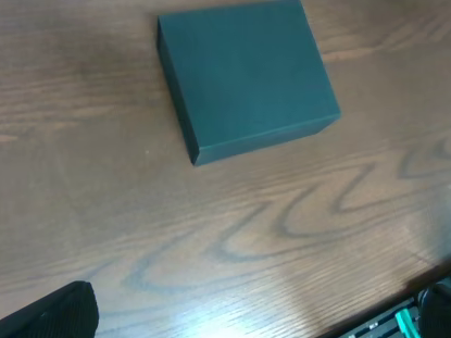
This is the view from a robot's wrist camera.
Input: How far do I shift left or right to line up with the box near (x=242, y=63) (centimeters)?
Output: left 1.7 cm
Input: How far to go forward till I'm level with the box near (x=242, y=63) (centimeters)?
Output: approximately 39.8 cm
